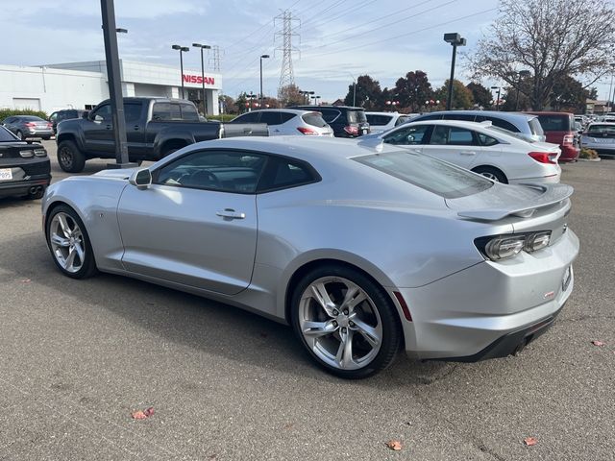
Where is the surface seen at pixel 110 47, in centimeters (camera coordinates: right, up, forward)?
(-348, 325, 894)

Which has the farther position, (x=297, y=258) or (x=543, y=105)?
(x=543, y=105)

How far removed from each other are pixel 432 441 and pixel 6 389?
2.52 meters

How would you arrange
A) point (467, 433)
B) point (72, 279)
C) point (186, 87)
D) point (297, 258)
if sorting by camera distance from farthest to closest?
point (186, 87) > point (72, 279) > point (297, 258) > point (467, 433)

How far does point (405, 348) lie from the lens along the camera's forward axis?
307 cm

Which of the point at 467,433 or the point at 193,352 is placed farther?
the point at 193,352

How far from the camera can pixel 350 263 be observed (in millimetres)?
3074

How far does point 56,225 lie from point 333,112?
45.0 feet

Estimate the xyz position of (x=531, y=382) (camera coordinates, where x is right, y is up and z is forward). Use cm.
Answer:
(143, -97, 321)

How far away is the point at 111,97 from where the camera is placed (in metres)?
9.28

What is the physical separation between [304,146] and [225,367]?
167 cm

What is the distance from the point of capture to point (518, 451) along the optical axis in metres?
2.57

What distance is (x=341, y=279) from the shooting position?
313cm

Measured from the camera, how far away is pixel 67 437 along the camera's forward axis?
2635 millimetres

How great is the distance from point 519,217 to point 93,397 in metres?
2.70

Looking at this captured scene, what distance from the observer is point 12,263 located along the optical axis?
5422mm

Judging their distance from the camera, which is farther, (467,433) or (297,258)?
(297,258)

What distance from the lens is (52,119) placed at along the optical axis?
3391cm

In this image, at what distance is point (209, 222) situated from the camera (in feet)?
12.4

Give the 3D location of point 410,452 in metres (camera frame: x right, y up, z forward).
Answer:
(0.53, -1.13, 2.56)

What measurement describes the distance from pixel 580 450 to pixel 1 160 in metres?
8.10

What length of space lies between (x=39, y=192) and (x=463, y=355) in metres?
7.78

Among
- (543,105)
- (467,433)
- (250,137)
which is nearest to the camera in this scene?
(467,433)
